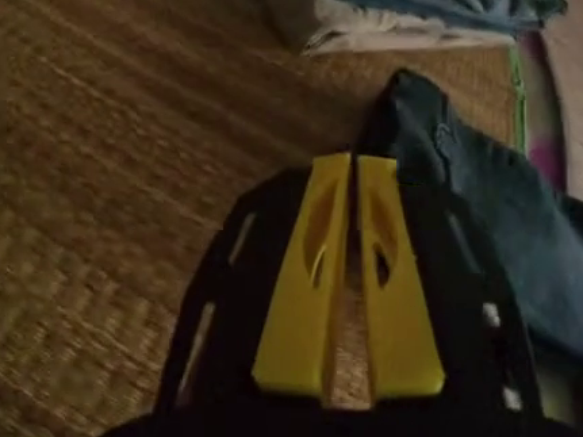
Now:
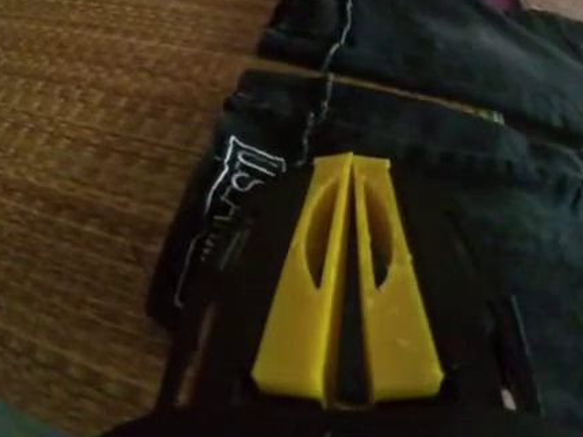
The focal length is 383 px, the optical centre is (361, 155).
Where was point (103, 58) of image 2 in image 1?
[113, 220]
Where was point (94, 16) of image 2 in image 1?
[107, 129]
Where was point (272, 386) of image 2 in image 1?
on the gripper
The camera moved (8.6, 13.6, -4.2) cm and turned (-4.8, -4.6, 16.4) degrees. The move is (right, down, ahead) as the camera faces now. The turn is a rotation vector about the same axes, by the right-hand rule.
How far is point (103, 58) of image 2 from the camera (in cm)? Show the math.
Same point in image 1: (113, 220)
Lens distortion: too large to triangulate
Depth ≈ 25.9 cm
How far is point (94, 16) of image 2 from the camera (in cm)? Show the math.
Same point in image 1: (107, 129)
Lens distortion: too large to triangulate
Depth ≈ 28.7 cm
